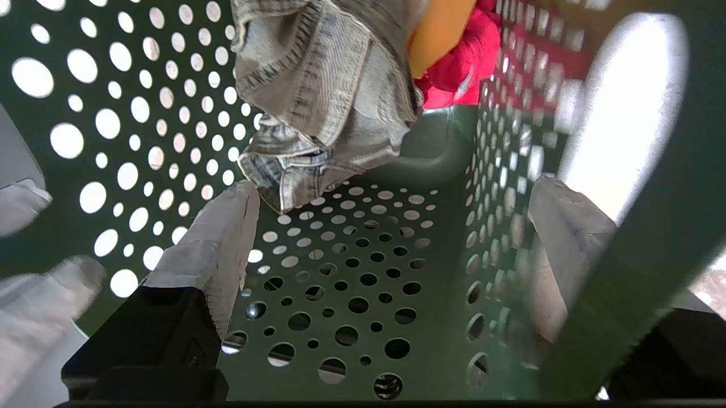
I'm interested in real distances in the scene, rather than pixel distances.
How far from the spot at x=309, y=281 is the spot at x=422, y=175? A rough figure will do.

221 millimetres

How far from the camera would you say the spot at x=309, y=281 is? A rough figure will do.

303 millimetres

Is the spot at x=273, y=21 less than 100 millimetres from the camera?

no

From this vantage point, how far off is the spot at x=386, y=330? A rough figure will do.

253 millimetres

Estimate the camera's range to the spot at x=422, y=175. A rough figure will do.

459 millimetres

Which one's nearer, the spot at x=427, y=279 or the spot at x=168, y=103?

the spot at x=168, y=103

